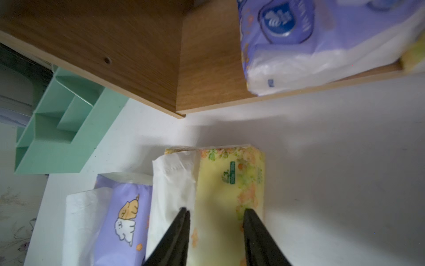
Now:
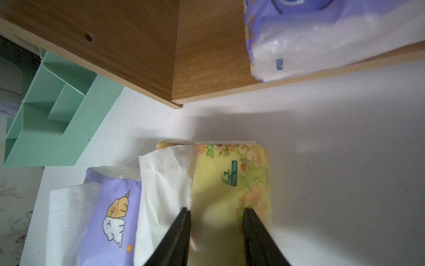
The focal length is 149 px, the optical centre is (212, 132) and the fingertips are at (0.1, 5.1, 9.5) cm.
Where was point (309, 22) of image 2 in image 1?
[292, 52]
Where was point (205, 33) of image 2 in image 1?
[206, 51]
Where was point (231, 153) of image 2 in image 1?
[230, 155]
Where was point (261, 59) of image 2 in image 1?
[255, 78]
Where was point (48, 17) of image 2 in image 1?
[76, 47]
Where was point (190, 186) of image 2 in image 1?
[195, 186]
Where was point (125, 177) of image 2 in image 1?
[134, 182]
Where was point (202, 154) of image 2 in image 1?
[204, 158]
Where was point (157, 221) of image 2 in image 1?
[164, 219]
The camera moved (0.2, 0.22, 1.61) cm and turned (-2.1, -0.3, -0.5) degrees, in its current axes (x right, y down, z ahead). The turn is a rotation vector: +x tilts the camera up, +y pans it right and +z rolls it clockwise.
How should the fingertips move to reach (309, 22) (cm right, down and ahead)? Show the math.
In image 1: (292, 52)
Lens distortion: small
With the camera's turn undone = (292, 52) rotated by (2.1, 0.3, 0.5) degrees = (295, 45)
Disparity in y = 45 - 22 = 23 px
Pixels from centre = 45 - 132 = -87 px
Depth = (focal length * move down - pixels from centre * move ahead) / disparity = (149 * 0.22 - (-87) * 1.61) / 23 = (32.78 - (-140.07)) / 23 = 172.85 / 23 = 7.5 cm
Right of the camera: about 4.9 cm
Down from the camera: about -5.2 cm
From the fingertips = (right, down, depth) - fingertips = (4.9, -5.2, 7.5) - (0.1, 5.1, 9.5) = (4.8, -10.3, -2.0) cm
Between the fingers? no
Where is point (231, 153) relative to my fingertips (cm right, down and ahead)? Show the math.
In image 1: (230, 155)
Lens distortion: small
With the camera's turn undone = (230, 155) rotated by (2.1, 0.3, 0.5) degrees = (231, 150)
Disparity in y = 150 - 153 = -3 px, too small to triangulate
Depth by eye: about 9.7 cm
Right of the camera = (x - centre x) * depth / focal length = (231 - 212) * 9.7 / 149 = 1.2 cm
Down from the camera = (y - centre y) * depth / focal length = (153 - 132) * 9.7 / 149 = 1.4 cm
From the fingertips = (right, down, depth) - fingertips = (1.2, 1.4, 9.7) - (0.1, 5.1, 9.5) = (1.1, -3.7, 0.2) cm
Between the fingers? no
